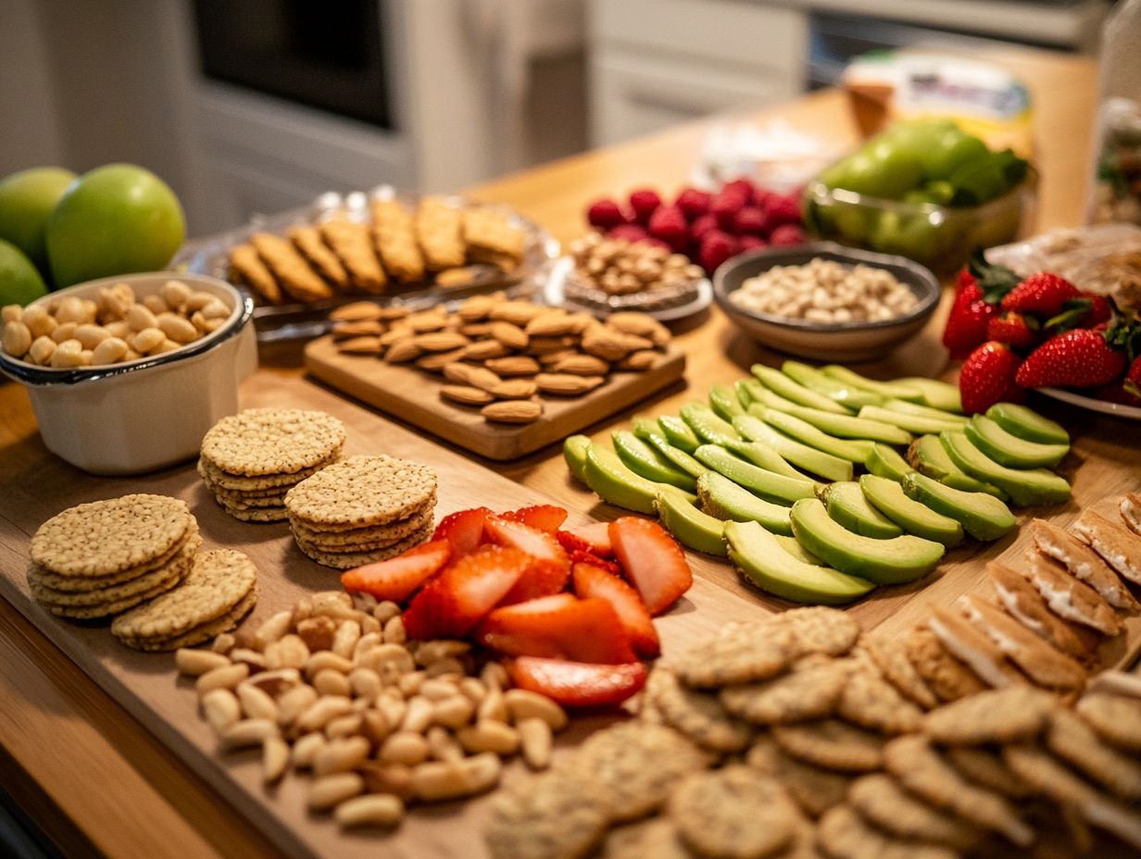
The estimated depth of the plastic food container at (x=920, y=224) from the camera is 124 centimetres.
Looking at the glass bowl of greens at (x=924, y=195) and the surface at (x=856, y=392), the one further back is the glass bowl of greens at (x=924, y=195).
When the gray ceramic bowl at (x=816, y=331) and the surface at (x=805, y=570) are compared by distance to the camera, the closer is the surface at (x=805, y=570).
